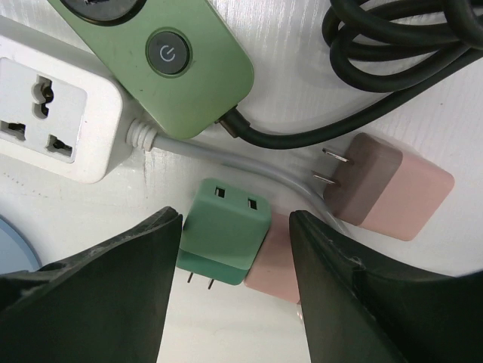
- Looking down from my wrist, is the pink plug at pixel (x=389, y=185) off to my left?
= nope
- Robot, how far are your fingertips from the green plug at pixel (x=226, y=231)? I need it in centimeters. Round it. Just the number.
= 1
